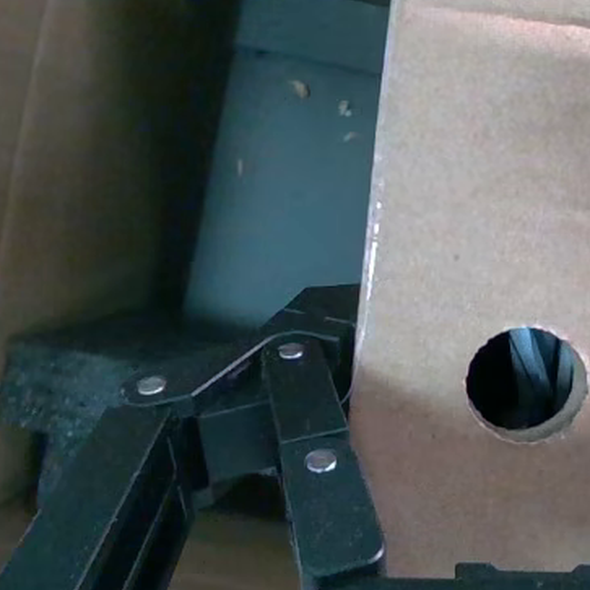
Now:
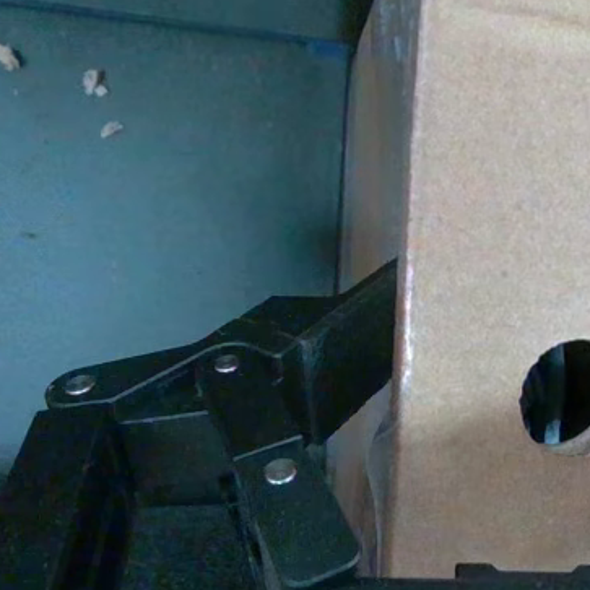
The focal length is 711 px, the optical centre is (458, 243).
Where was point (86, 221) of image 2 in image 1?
[327, 188]
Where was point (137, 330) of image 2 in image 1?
[344, 258]
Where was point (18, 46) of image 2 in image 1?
[308, 83]
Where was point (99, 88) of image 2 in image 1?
[348, 111]
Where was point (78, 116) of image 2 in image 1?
[332, 126]
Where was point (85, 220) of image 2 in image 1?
[326, 187]
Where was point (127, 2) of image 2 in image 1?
[370, 63]
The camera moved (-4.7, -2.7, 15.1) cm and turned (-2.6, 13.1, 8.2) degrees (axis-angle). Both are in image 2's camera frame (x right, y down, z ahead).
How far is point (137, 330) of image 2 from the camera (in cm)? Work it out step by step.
In image 1: (344, 258)
Lens distortion: small
Without the rotation = (344, 258) rotated by (2.6, -13.1, -8.2) degrees = (170, 255)
Parallax in y = 255 − 330 = -75 px
Pixels from centre = 255 − 243 = 12 px
Depth = (focal length × move down − pixels from centre × move ahead) / parallax = (711 × (-2.7) − 12 × 15.1) / (-75) = (-1919.7 − 181.2) / (-75) = -2100.9 / (-75) = 28.0 cm
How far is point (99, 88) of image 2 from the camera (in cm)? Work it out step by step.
In image 1: (348, 111)
Lens distortion: small
Without the rotation = (348, 111) rotated by (2.6, -13.1, -8.2) degrees = (149, 98)
Parallax in x = 149 − 99 = 50 px
Pixels from centre = 149 − 458 = -309 px
Depth = (focal length × move right − pixels from centre × move ahead) / parallax = (711 × (-4.7) − (-309) × 15.1) / 50 = (-3341.7 − (-4665.9)) / 50 = 1324.2 / 50 = 26.5 cm
